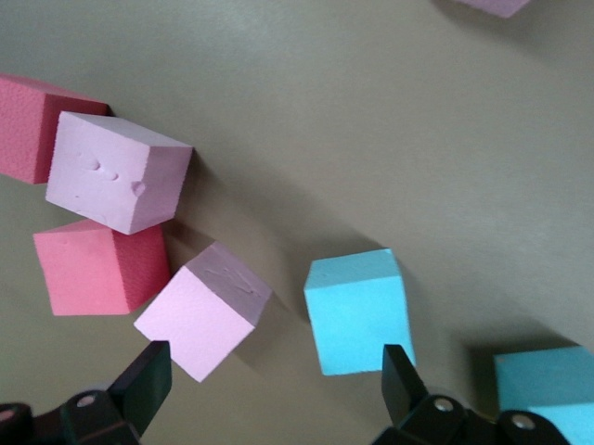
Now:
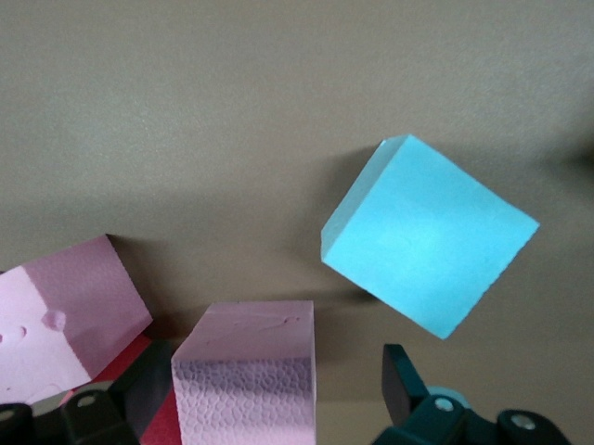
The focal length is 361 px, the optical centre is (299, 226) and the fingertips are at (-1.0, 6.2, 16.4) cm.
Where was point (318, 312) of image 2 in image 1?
[271, 301]
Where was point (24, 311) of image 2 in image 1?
[127, 169]
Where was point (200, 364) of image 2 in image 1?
[195, 280]
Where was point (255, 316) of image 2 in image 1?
[237, 274]
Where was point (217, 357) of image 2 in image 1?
[207, 284]
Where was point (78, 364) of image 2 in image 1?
[129, 221]
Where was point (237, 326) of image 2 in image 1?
[224, 272]
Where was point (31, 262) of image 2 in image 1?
[154, 148]
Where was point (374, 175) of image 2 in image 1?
[368, 274]
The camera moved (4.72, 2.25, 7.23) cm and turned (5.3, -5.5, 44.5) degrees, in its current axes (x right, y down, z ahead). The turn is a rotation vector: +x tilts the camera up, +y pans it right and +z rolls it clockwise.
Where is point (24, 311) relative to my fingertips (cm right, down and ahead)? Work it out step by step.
Same point in image 1: (127, 169)
Lens distortion: small
Without the rotation = (127, 169) rotated by (-5.3, 5.5, -44.5) degrees = (185, 320)
Shift in x = 185 − 24 = 161 px
Pixels from centre = 185 − 299 = -114 px
Depth = (focal length × move right − pixels from centre × move ahead) / shift = (361 × 4.72 − (-114) × 7.23) / 161 = (1703.92 − (-824.22)) / 161 = 2528.14 / 161 = 15.7 cm
Right of the camera ≈ -12.1 cm
Down from the camera ≈ 3.8 cm
Offset = (right, down, depth) − fingertips = (-12.1, 3.8, 15.7) − (-1.0, 6.2, 16.4) = (-11.1, -2.4, -0.7) cm
If I closed now, would that point be between the fingertips? no
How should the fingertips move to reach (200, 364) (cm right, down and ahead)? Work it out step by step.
Same point in image 1: (195, 280)
Lens distortion: small
Without the rotation = (195, 280) rotated by (-5.3, 5.5, -44.5) degrees = (306, 356)
Shift in x = 306 − 200 = 106 px
Pixels from centre = 306 − 299 = 7 px
Depth = (focal length × move right − pixels from centre × move ahead) / shift = (361 × 4.72 − 7 × 7.23) / 106 = (1703.92 − 50.61) / 106 = 1653.31 / 106 = 15.6 cm
Right of the camera = (x − centre x) × depth / focal length = (200 − 299) × 15.6 / 361 = -4.3 cm
Down from the camera = (y − centre y) × depth / focal length = (364 − 226) × 15.6 / 361 = 6.0 cm
Offset = (right, down, depth) − fingertips = (-4.3, 6.0, 15.6) − (-1.0, 6.2, 16.4) = (-3.3, -0.2, -0.8) cm
If I closed now, would that point be between the fingertips? maybe
